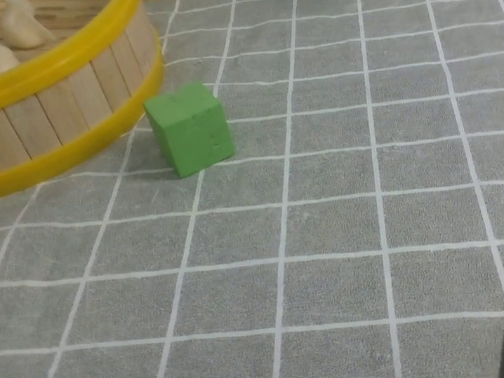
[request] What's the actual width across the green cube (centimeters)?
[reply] 3.9cm wide.
